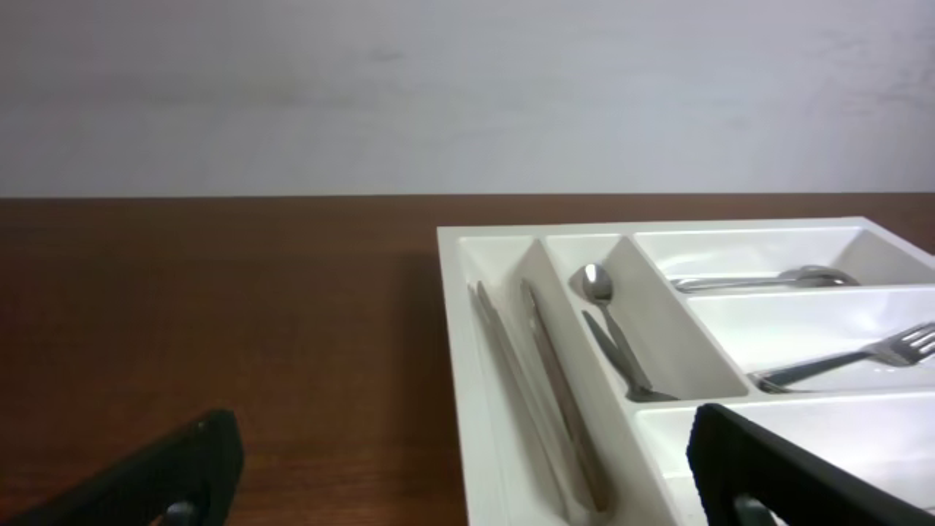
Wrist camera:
Checking alignment with the cutlery @ (595, 279): does the arm go left or right? Answer in a sentence. Answer: Relative to the gripper, the cutlery @ (595, 279) is on the right.
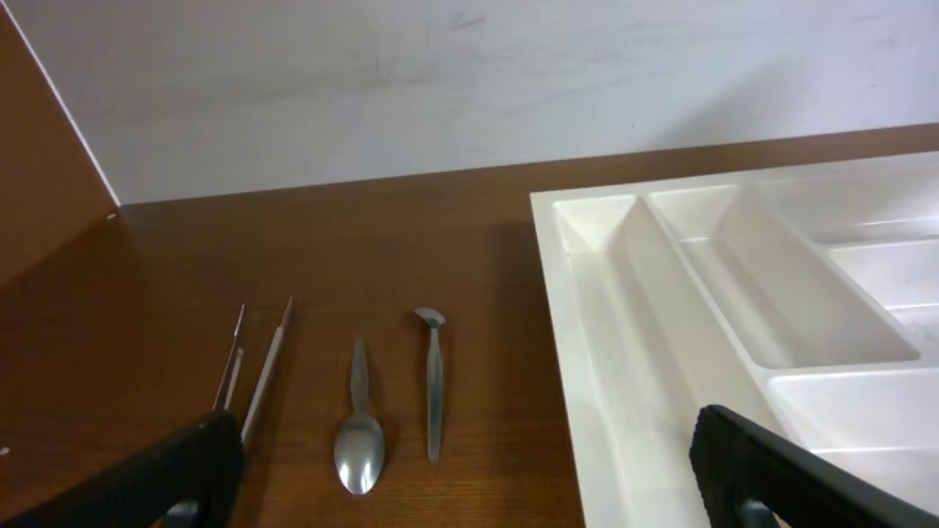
Checking alignment with the spoon @ (357, 452): does the arm go left or right? Answer in a sentence. Answer: Relative to the gripper, the spoon @ (357, 452) is on the left.
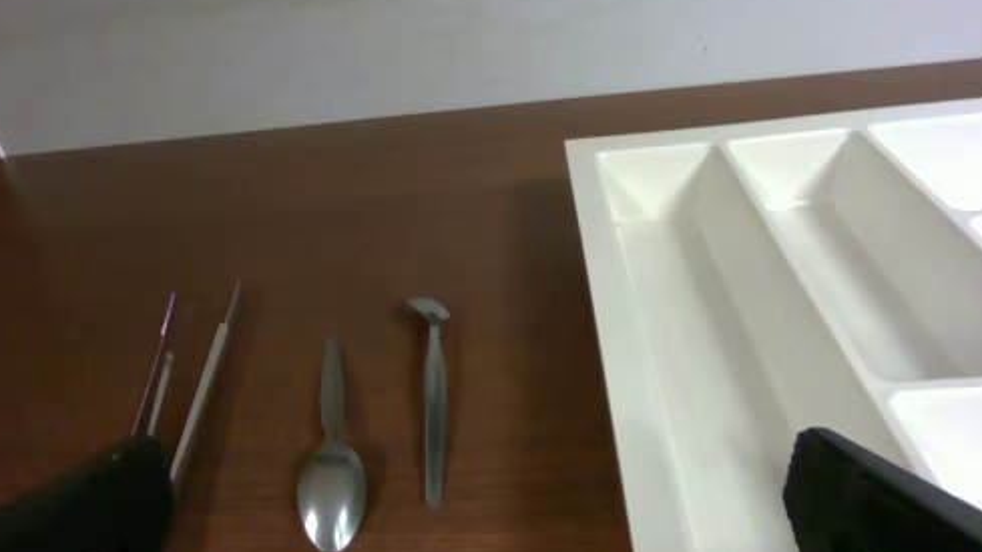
Checking alignment with the spoon @ (332, 478): does the arm go left or right? Answer in a sentence. Answer: Relative to the gripper, the spoon @ (332, 478) is on the left.
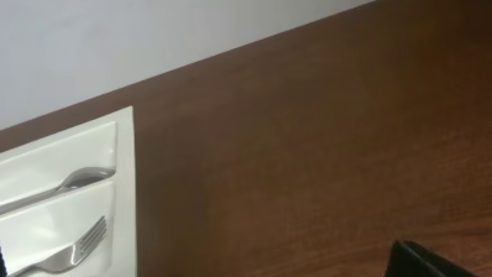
Checking alignment with the fork @ (72, 255): does the arm go left or right? Answer in a sentence. Answer: Relative to the gripper, the fork @ (72, 255) is on the left.
